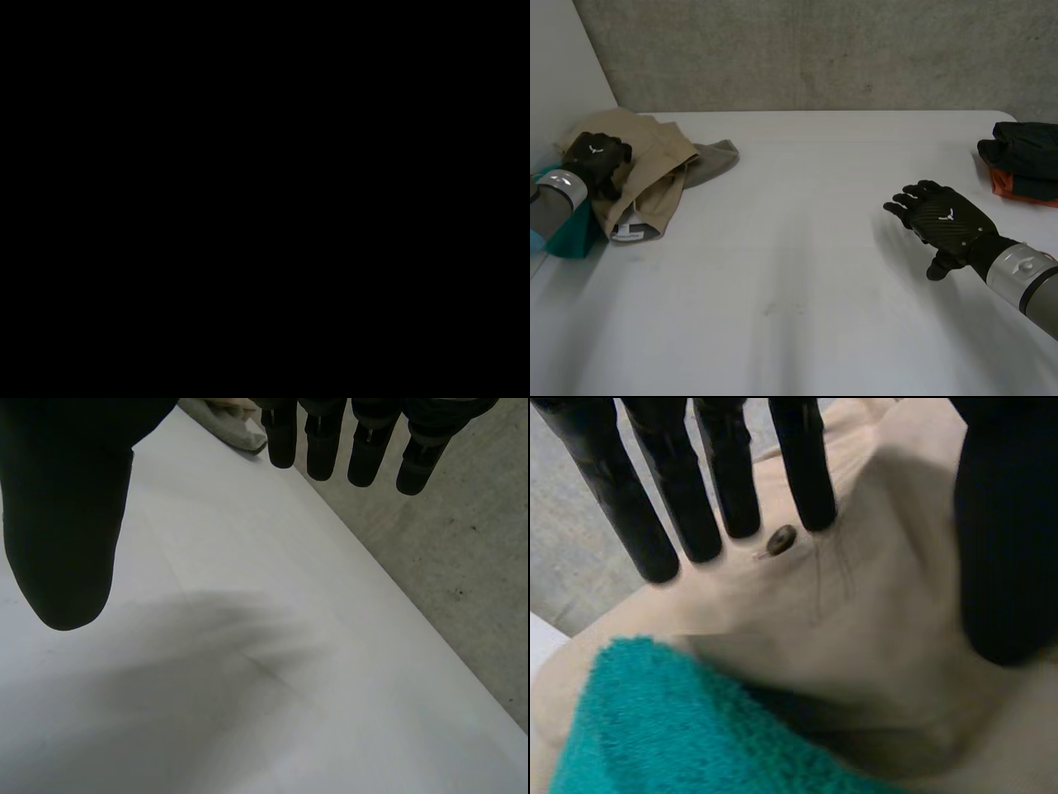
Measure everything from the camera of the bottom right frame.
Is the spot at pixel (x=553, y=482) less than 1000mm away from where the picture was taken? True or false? true
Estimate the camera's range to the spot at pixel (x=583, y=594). 49.9cm from the camera.
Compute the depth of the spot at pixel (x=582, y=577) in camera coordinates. Maybe 49.5cm.
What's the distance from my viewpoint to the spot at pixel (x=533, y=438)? Around 45.5cm.
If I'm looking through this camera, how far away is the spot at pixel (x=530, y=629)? Its depth is about 44.6cm.
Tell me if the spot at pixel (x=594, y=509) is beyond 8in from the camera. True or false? true
